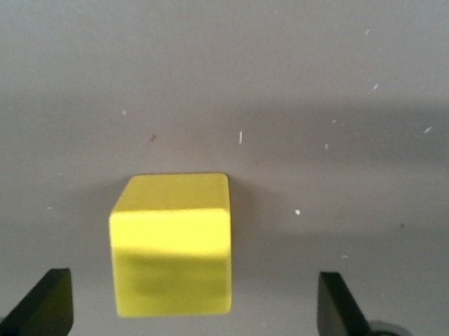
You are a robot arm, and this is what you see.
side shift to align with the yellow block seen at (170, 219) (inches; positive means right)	-0.5
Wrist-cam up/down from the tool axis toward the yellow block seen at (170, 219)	up
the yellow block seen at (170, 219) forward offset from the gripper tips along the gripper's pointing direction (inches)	0.4
